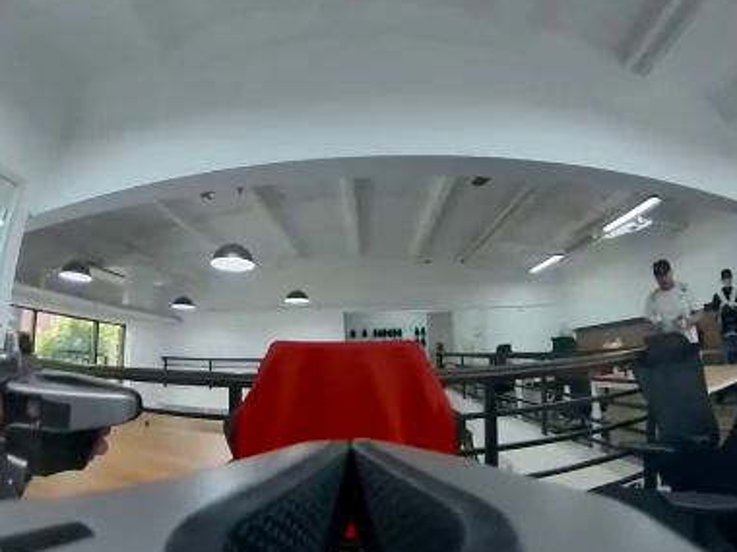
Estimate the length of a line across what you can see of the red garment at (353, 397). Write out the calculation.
Real size ≈ 36.4 cm
Edges: (242, 400), (446, 396)
Apparent size = √((446 − 242)² + (400 − 396)²) = 204 px
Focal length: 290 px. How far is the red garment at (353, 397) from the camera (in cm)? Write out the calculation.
Distance = focal length × real size ÷ apparent size = 290 × 36.4 ÷ 204 = 51.7 cm
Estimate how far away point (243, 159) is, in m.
1.720
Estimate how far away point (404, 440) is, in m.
0.450
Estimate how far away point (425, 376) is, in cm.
49.5
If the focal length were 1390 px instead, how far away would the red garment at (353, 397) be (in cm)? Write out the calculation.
Distance = focal length × real size ÷ apparent size = 1390 × 36.4 ÷ 204 = 248.0 cm
